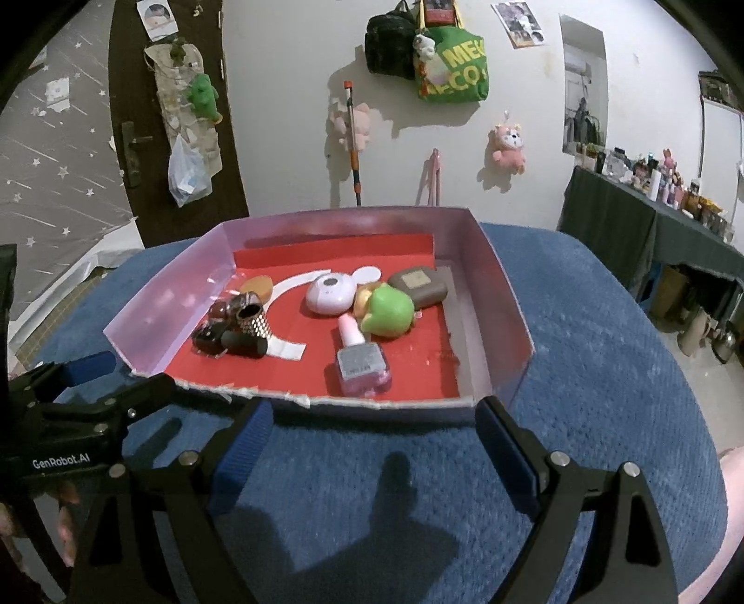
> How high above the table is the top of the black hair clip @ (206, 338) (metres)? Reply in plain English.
It reaches 0.022 metres.
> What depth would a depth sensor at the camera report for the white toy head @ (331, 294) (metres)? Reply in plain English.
It's about 0.250 metres away.
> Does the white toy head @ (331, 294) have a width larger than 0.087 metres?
No
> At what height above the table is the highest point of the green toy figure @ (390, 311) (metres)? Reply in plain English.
It reaches 0.039 metres.
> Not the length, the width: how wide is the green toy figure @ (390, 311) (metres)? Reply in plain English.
The green toy figure @ (390, 311): about 0.038 metres.
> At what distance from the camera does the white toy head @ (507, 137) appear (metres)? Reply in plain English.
I'd estimate 0.999 metres.
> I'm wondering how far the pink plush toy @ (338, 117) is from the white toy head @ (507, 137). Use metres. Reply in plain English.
Around 0.786 metres, point to point.
